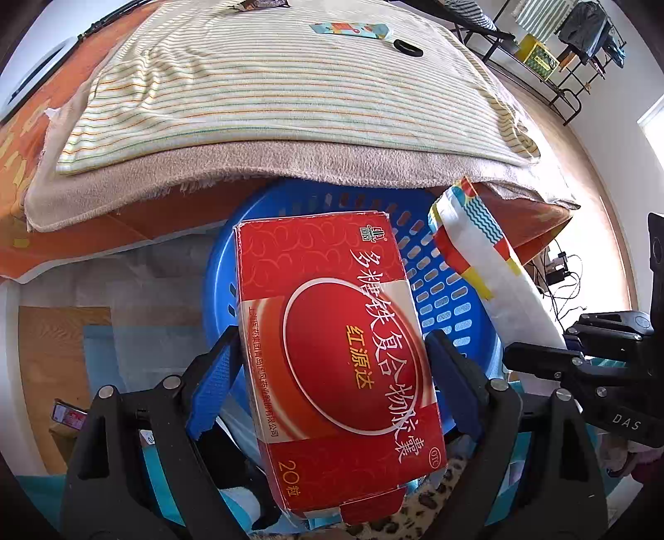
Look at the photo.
depth to pixel column 187, row 104 (cm): 13.4
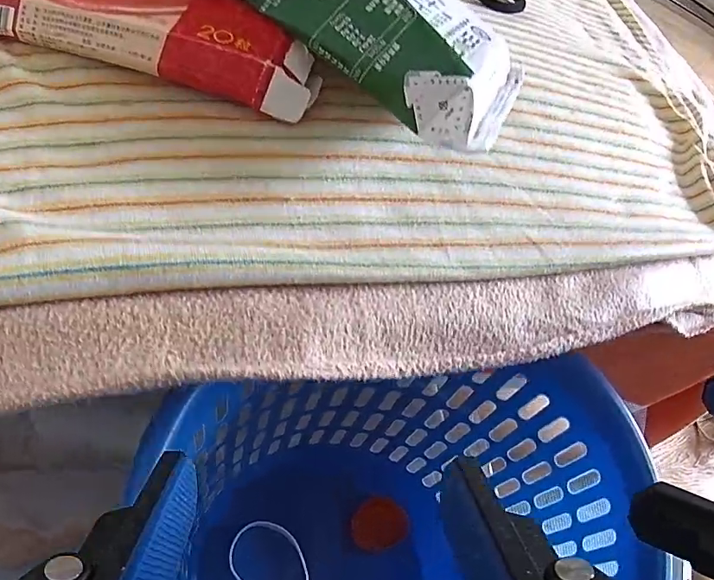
depth to pixel column 217, row 511 (cm): 37.9
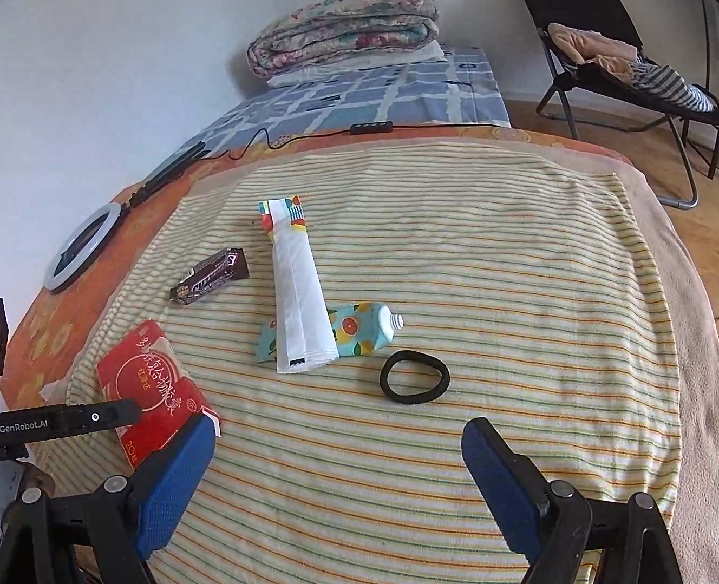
depth to pixel column 464, row 296 (cm): 23.0
